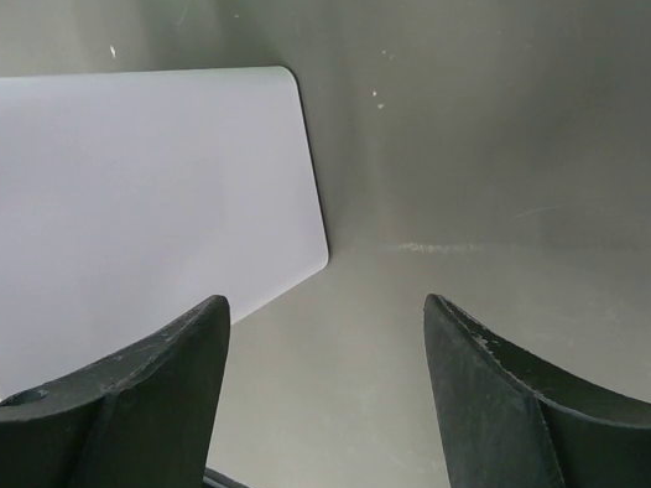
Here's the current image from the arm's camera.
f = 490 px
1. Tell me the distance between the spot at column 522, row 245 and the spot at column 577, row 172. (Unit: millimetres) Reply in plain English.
The segment joining the spot at column 522, row 245 and the spot at column 577, row 172 has a length of 31 millimetres.
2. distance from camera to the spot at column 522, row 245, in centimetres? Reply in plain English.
The estimated depth of the spot at column 522, row 245 from the camera is 16.4 centimetres.
